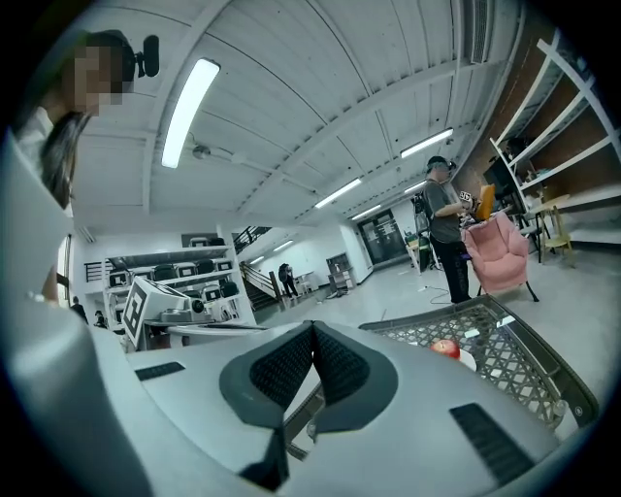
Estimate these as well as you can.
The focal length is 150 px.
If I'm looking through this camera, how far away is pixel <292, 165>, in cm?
224 centimetres
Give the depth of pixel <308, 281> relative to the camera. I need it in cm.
492 centimetres
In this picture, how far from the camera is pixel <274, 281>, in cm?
489 centimetres
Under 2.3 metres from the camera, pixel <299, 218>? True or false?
false
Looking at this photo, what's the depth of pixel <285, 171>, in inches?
92 inches
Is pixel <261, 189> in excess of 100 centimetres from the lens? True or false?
true
